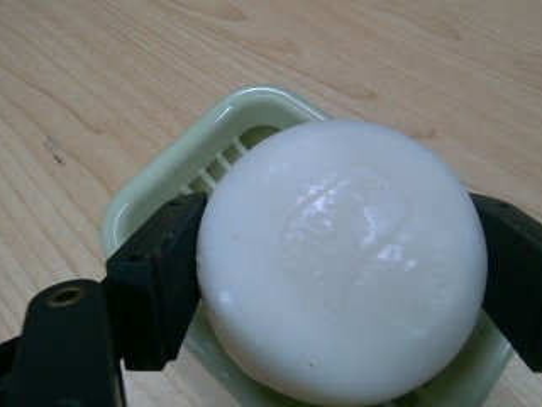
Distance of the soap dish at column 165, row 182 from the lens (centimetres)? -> Maybe 12.8 cm.
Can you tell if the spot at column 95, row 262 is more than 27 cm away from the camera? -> no
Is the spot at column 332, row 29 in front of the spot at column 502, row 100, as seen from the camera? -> no
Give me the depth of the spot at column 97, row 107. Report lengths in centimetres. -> It's roughly 18.3 cm from the lens.
